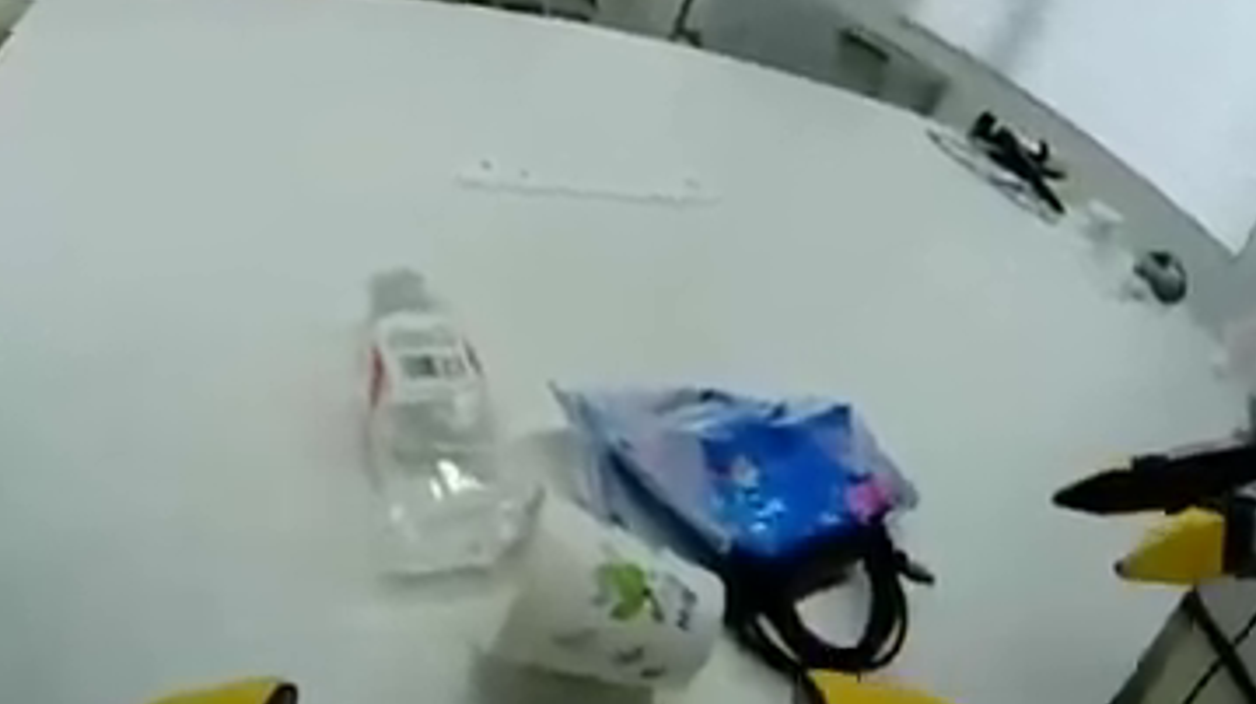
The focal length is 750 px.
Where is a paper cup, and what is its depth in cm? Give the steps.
Location: (593, 607)
Opposite edges: (590, 678), (636, 545)
Span in the image = sqrt((636 - 590)^2 + (678 - 545)^2) = 141 px
True span: about 5.4 cm
Distance = focal length * true span / span in the image = 750 * 5.4 / 141 = 28.7 cm
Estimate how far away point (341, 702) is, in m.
0.26
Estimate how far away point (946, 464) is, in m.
0.50
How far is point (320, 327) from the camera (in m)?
0.42
